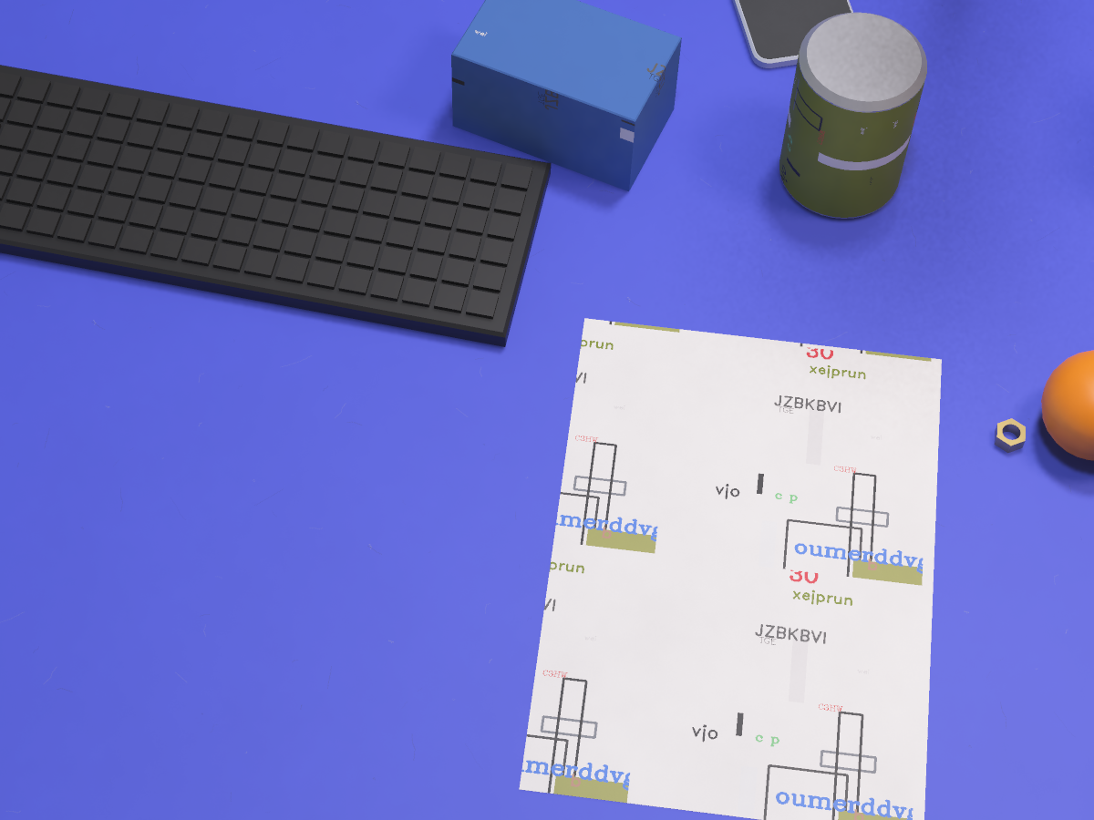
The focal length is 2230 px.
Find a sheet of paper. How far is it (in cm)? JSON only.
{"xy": [740, 579], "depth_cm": 122.6}
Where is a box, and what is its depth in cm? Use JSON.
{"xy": [566, 85], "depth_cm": 131.6}
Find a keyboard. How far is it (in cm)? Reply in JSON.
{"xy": [265, 205], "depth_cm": 133.4}
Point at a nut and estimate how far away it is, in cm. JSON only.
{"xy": [1011, 428], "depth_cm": 127.6}
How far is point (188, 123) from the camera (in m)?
1.361
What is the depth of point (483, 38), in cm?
133.4
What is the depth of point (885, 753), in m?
1.174
